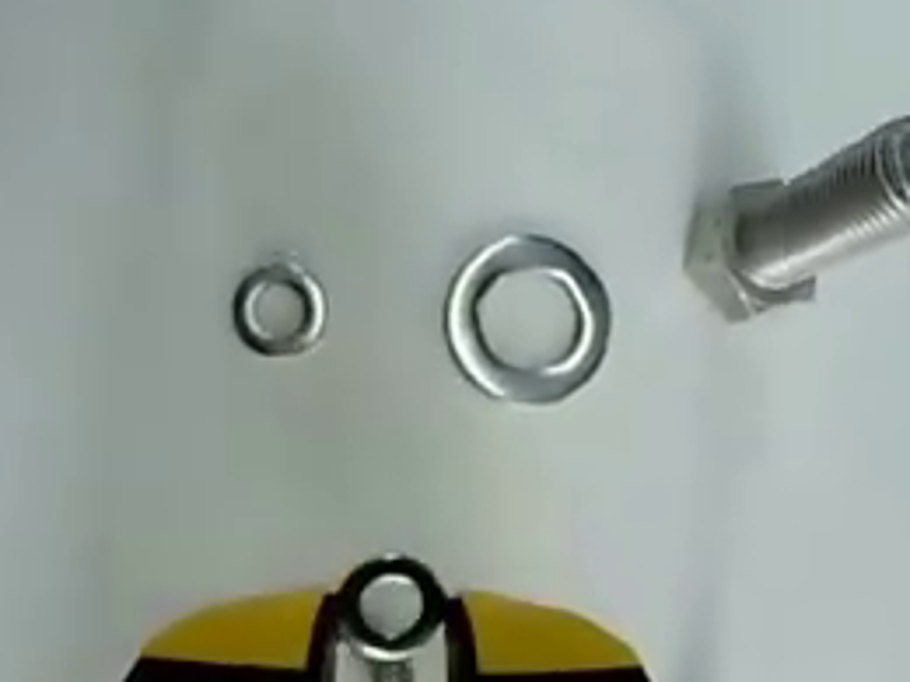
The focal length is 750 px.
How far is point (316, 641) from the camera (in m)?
0.089
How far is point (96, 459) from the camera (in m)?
0.144
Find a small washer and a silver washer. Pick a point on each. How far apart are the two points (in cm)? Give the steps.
Small washer: at (285, 274), depth ~ 15.2 cm
Silver washer: at (519, 253), depth ~ 15.3 cm
Offset in the image plane ~ 4.9 cm
Depth offset = 15.3 - 15.2 = 0.1 cm
Distance = sqrt(offset in the image plane**2 + depth offset**2) = sqrt(4.9**2 + 0.1**2) = 4.9 cm
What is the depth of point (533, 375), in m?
0.148
